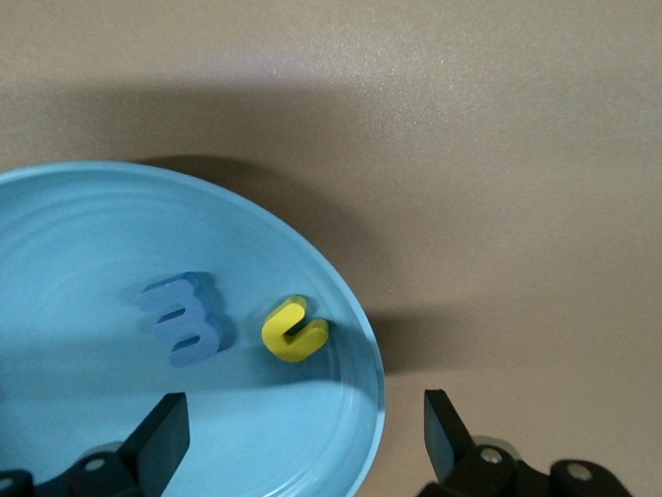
Q: Tell me how far into the scene point (439, 94) sits, measured from the camera. I need it in mm. Digits only.
A: 149
Q: Pick the nearer of point (294, 22) and point (498, 319).
A: point (294, 22)
Q: Please report the distance between the lens and point (636, 371). I need it in mm. Digits only.
A: 192
